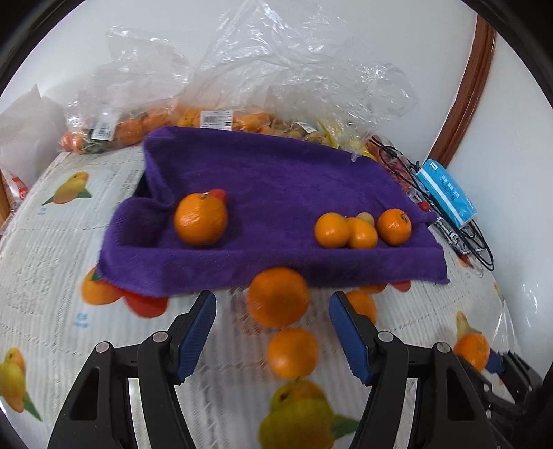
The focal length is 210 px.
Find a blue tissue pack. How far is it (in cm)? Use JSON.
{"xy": [442, 187], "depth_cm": 32.4}
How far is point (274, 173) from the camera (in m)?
0.268
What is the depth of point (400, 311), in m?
0.175
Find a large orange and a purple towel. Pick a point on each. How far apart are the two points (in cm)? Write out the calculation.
Large orange: pixel (277, 298), depth ≈ 12.5 cm
Purple towel: pixel (279, 183), depth ≈ 25.4 cm
Gap in the image plane ≈ 10.5 cm
Depth gap = 25.4 - 12.5 = 12.9 cm
Distance = sqrt(gap in the image plane^2 + depth gap^2) = sqrt(10.5^2 + 12.9^2) = 16.6 cm
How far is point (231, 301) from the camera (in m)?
0.149
